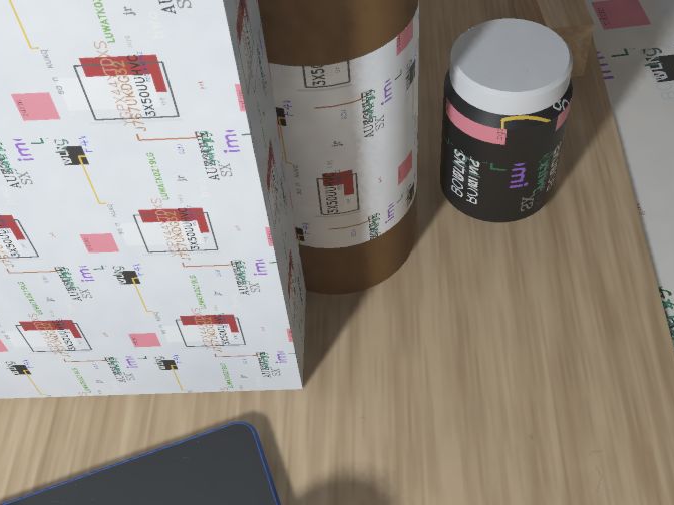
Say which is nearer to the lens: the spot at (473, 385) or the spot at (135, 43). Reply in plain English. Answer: It's the spot at (135, 43).
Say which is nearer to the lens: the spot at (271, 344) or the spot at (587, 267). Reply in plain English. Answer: It's the spot at (271, 344).
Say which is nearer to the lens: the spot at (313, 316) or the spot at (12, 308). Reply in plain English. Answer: It's the spot at (12, 308).
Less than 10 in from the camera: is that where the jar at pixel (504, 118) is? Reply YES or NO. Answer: NO.
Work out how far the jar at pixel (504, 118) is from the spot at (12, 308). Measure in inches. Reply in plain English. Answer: Just about 9.5 in.
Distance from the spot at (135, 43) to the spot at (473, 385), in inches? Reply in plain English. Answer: roughly 9.5 in
